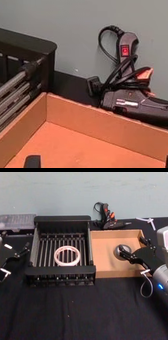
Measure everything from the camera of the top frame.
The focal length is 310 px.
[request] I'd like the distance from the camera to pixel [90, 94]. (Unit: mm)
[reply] Approximately 425 mm.
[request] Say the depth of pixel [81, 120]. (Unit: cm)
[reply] The camera is 35.3 cm from pixel [81, 120].
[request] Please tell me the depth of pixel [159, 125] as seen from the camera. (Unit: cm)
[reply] It's roughly 38.5 cm from the lens.
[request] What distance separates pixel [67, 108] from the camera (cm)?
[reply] Roughly 35.4 cm.
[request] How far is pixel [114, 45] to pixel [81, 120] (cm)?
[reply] Roughly 12.5 cm in a straight line.
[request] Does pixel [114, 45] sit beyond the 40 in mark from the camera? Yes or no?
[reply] no
